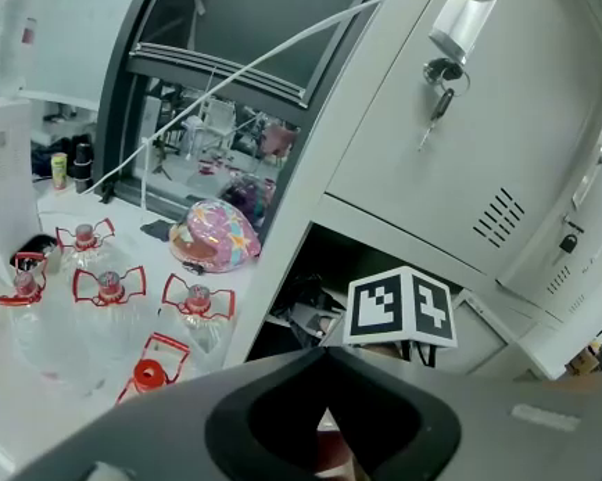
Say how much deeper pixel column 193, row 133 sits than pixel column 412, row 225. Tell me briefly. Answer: 257.0 cm.
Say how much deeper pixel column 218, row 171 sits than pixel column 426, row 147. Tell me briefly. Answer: 122.9 cm.
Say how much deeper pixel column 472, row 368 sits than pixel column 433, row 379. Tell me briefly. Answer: 14.0 cm.
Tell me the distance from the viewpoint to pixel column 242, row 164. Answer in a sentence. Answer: Pixel column 242, row 164 sits about 309.7 cm away.
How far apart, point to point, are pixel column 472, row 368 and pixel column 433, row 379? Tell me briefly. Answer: approx 25.9 cm
